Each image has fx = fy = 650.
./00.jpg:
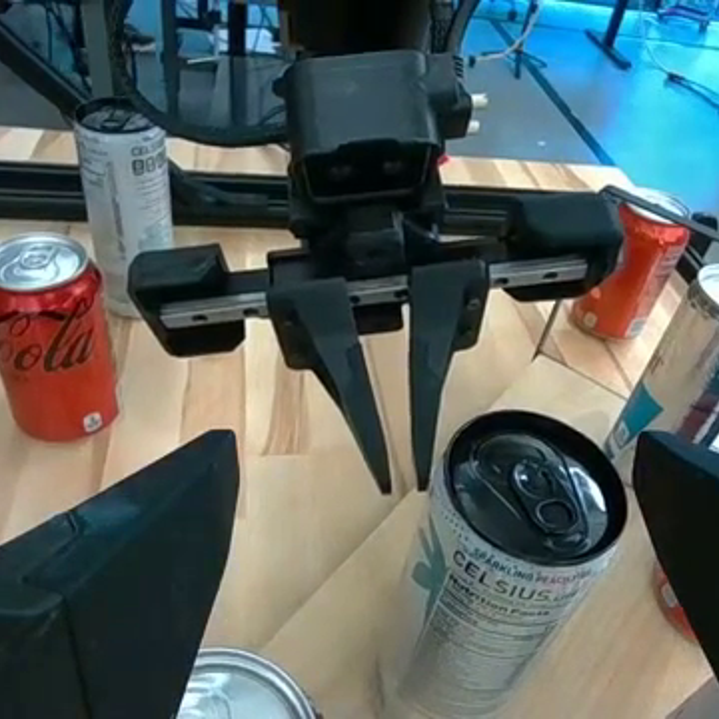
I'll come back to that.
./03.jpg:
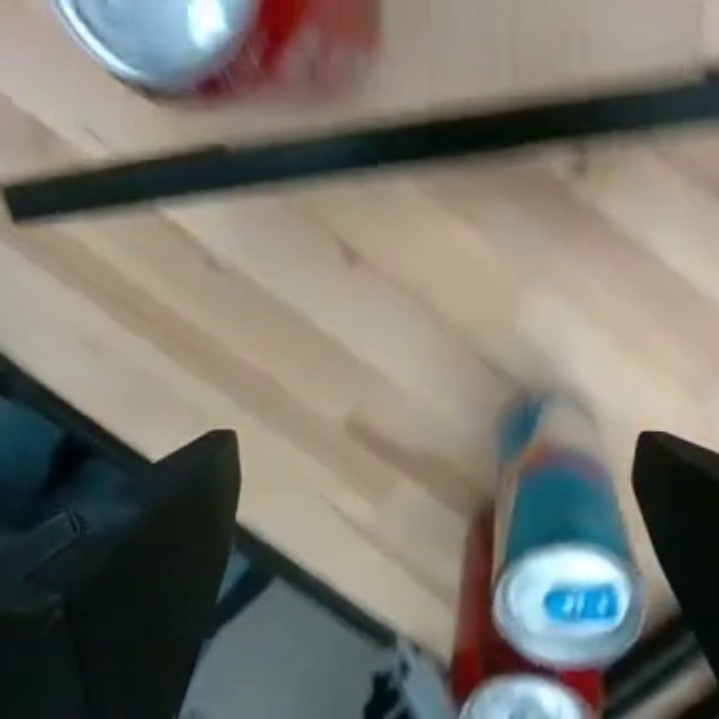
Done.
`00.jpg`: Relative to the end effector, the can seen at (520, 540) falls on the right.
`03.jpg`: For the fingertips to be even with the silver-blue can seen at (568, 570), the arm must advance nine centimetres.
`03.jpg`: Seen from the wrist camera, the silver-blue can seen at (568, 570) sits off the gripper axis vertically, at nine centimetres down.
